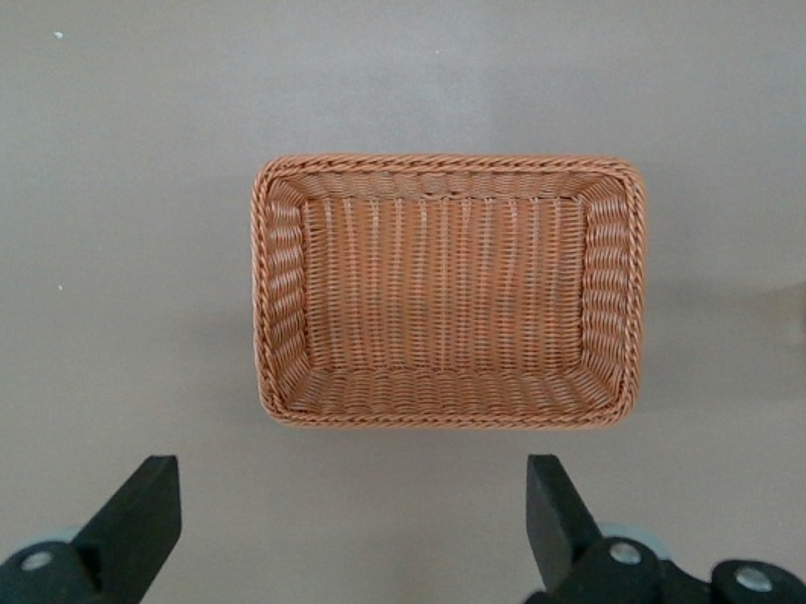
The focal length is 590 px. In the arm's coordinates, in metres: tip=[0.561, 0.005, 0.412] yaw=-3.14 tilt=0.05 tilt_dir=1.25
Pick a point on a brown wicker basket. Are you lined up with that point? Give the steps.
Brown wicker basket: pixel (439, 292)
Spot straight below the gripper: (388, 252)
Offset right in the image ≈ 0.049 m
Offset up in the image ≈ -0.041 m
Image right, in the arm's axes = (cos(yaw), sin(yaw)) = (cos(-3.14), sin(-3.14)) = (-1.000, -0.002)
Image up, in the arm's axes = (-sin(yaw), cos(yaw)) = (0.002, -1.000)
Move = offset right · image right + offset up · image up = 0.049 · (-1.000, -0.002) + (-0.041) · (0.002, -1.000) = (-0.049, 0.041) m
Goal = tip + move = (0.561, 0.005) + (-0.049, 0.041) = (0.512, 0.046) m
Length of the move = √((-0.049)² + 0.041²) = 0.064 m
Lined up (within 0.02 m)? 0.064 ≥ 0.02, so no
